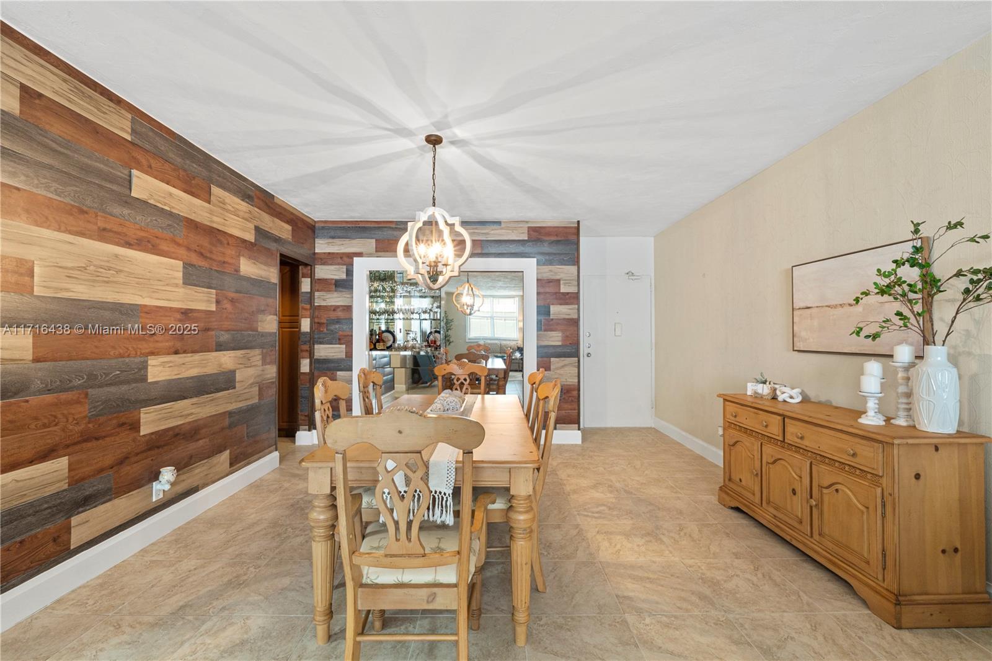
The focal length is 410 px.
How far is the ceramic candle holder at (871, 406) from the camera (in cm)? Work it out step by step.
Endpoints: (871, 393), (871, 425)
Real size ~ 16.3 cm
Size in pixels = 425 - 393 = 32 px
Distance = focal length * real size / size in pixels = 410 * 16.3 / 32 = 208.8 cm
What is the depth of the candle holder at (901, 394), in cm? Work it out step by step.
Endpoints: (904, 363), (902, 426)
Real size ~ 31.3 cm
Size in pixels = sqrt((904 - 902)**2 + (426 - 363)**2) = 63 px
Distance = focal length * real size / size in pixels = 410 * 31.3 / 63 = 203.7 cm
